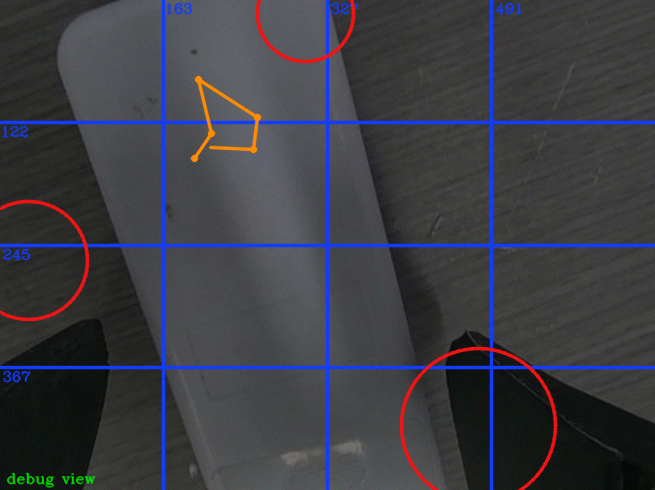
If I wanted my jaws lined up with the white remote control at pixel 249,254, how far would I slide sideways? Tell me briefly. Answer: That's 0.005 m left.
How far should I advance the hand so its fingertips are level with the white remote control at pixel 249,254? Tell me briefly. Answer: Something like 0.007 m.
